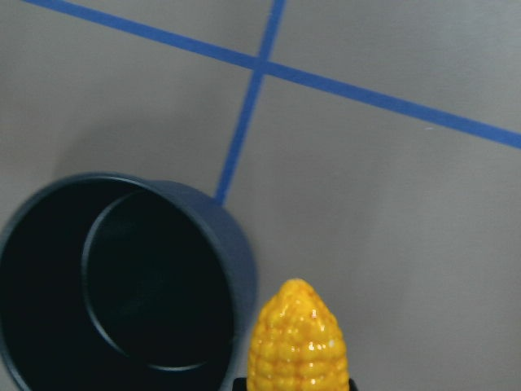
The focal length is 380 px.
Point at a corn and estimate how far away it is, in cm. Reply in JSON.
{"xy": [297, 345], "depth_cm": 14.2}
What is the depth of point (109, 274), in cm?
31.5
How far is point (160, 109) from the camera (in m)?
0.311
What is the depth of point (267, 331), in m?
0.149
